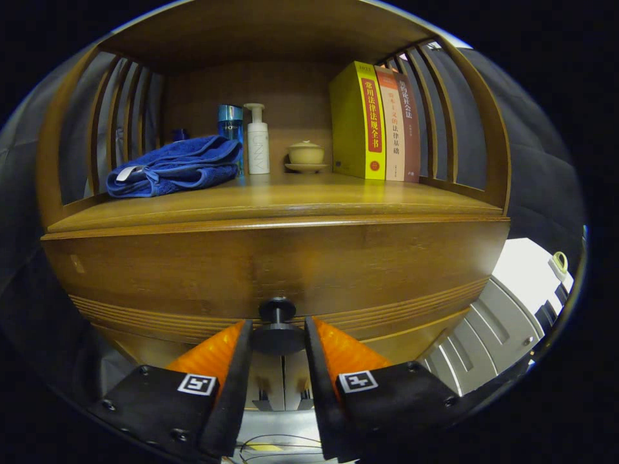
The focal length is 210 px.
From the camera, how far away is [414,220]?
14.4cm

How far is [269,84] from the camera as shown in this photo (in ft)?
1.260

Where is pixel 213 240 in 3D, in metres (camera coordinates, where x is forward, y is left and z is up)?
(0.120, 0.059, -0.005)

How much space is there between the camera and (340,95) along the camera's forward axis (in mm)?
360

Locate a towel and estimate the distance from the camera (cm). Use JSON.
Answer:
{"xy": [173, 167], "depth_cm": 19.6}

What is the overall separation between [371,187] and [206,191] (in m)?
0.180

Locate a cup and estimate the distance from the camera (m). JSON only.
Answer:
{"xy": [306, 154], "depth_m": 0.384}

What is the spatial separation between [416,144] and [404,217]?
28.9cm

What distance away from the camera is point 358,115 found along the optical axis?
0.315m

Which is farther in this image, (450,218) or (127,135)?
(127,135)

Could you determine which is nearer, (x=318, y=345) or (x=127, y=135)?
(x=318, y=345)

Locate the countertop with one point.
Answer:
[280,196]

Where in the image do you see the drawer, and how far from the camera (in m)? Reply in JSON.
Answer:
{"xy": [273, 270], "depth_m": 0.135}

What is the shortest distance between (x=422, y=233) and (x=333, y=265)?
77 millimetres

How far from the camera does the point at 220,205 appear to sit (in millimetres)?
131

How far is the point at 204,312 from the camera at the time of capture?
0.137 metres

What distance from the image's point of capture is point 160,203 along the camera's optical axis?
0.150 m

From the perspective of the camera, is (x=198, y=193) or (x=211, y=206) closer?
(x=211, y=206)

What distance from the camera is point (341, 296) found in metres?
0.152

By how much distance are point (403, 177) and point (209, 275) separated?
355 millimetres

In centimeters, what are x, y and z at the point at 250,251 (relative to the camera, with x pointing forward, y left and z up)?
(12.7, 3.6, -1.4)
